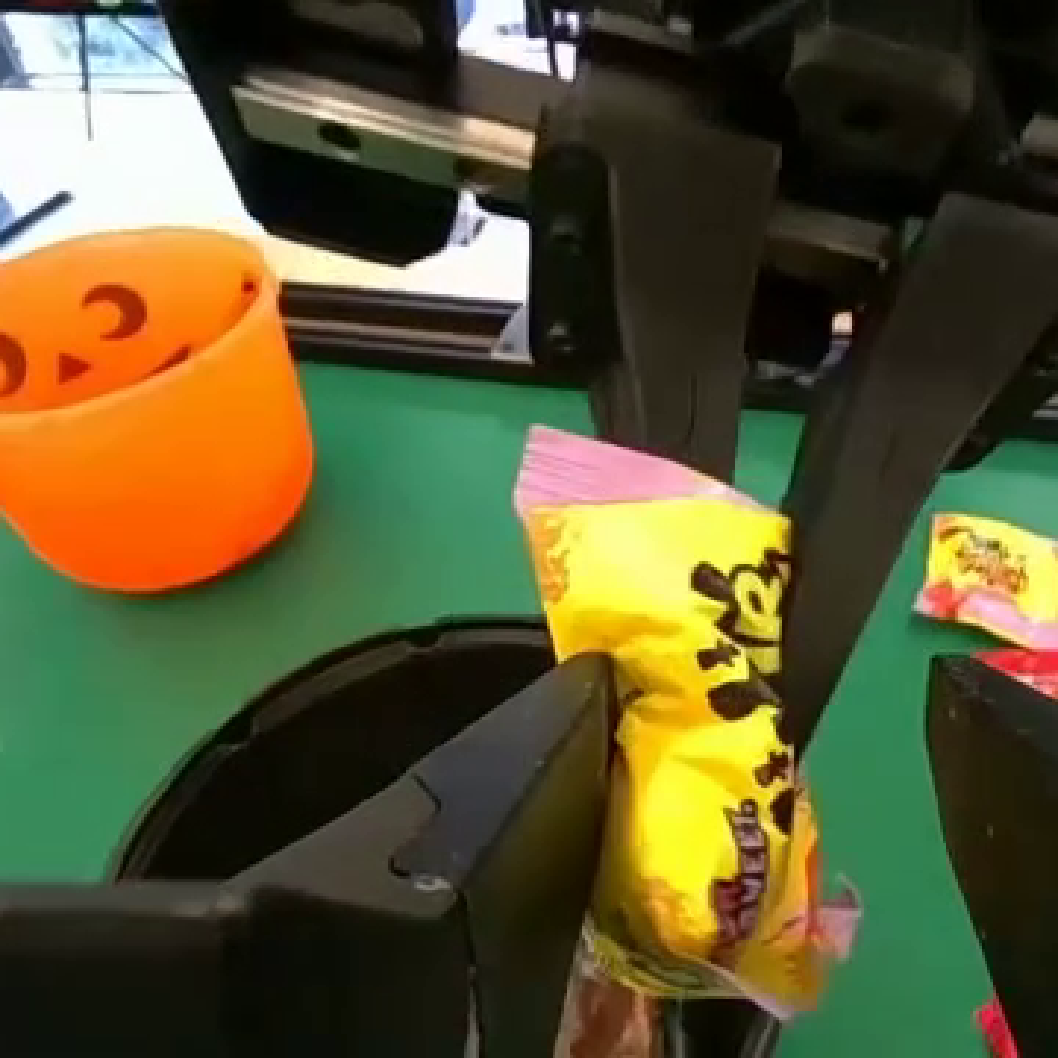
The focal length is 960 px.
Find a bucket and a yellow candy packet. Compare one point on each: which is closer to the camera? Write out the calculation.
Bucket: at (89, 365), depth ≈ 53.1 cm
Yellow candy packet: at (656, 545), depth ≈ 10.7 cm
Comparison: 10.7 < 53.1
Answer: yellow candy packet
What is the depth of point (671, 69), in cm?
12.4
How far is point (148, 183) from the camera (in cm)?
284.0
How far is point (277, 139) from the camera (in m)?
0.139
